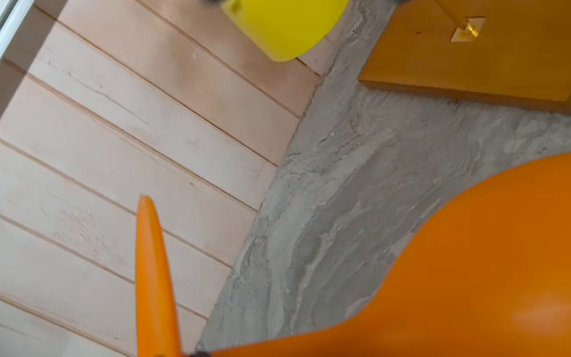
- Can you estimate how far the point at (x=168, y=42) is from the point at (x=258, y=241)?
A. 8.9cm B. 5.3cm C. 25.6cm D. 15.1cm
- C.
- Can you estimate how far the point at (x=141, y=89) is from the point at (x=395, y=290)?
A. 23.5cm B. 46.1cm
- B.
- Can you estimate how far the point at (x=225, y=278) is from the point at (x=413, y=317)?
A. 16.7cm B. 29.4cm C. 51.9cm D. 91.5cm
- C.
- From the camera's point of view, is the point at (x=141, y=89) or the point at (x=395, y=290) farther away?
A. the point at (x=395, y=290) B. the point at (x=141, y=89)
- B.
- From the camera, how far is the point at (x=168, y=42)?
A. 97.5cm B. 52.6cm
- B.
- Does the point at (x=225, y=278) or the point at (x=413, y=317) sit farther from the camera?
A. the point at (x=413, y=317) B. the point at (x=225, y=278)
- B.
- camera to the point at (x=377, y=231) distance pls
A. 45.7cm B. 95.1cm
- A.
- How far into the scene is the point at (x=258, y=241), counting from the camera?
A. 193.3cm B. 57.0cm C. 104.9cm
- B.
